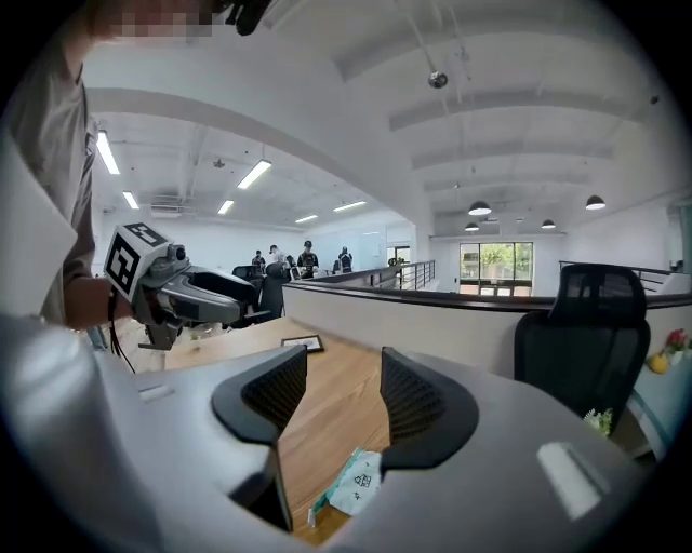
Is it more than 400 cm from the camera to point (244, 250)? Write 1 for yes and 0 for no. 1
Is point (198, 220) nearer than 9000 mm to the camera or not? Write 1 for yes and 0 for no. 1
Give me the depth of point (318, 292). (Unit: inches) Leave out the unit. 37.3
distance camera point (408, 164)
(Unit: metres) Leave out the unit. 3.468
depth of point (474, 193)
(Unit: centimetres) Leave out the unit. 421.3
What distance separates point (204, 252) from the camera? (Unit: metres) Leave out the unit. 4.656
